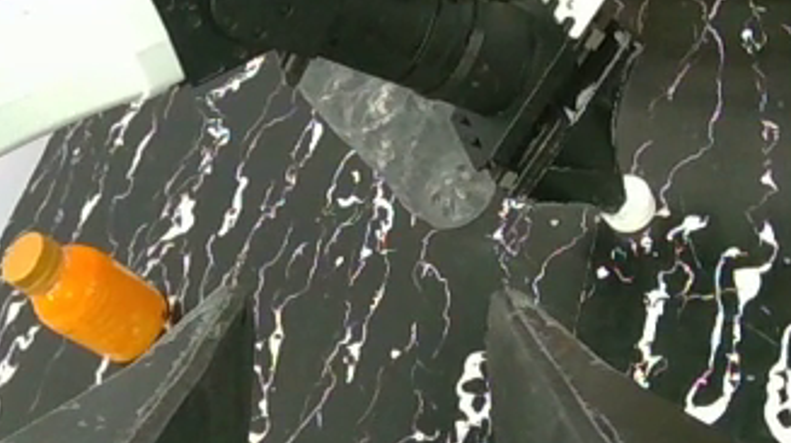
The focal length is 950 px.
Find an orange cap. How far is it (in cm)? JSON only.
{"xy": [32, 262], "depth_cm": 63.6}
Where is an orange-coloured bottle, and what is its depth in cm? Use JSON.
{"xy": [102, 306], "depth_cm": 66.4}
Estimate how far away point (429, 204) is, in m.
0.62
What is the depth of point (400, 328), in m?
0.60
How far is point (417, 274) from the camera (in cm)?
61.0
